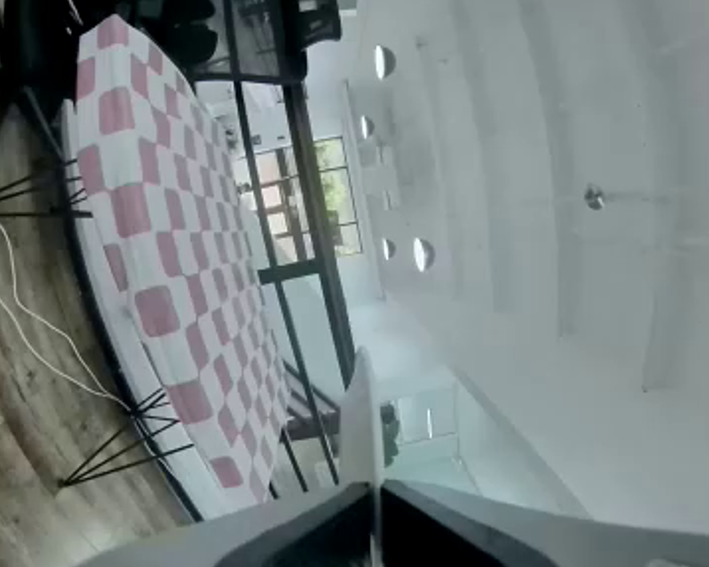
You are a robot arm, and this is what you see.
In this picture, how far from the camera is the spot at [135, 296] in cm?
48.4 centimeters from the camera.
In this picture, how far from the camera is the spot at [115, 221] in cm?
46.2 centimeters from the camera.
In this picture, how far from the camera is the spot at [115, 135] in cm?
44.1 centimeters from the camera.
